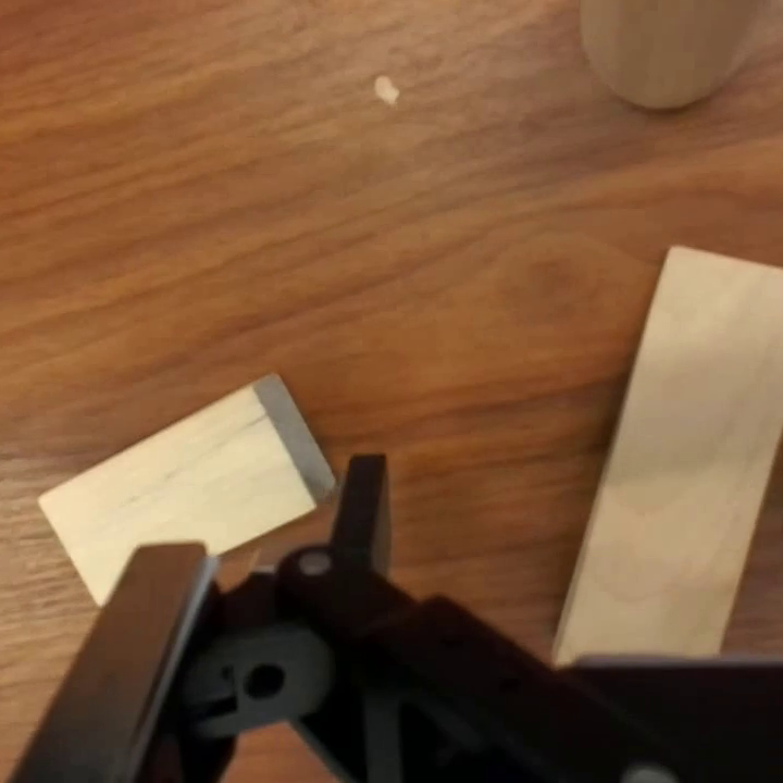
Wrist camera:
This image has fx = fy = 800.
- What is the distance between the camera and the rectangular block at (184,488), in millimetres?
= 175
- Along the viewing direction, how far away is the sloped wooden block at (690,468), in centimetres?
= 16.2
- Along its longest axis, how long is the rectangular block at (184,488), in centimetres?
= 6.3
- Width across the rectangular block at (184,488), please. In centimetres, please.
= 3.0
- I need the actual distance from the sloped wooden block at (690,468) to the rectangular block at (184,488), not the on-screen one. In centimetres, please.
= 10.8
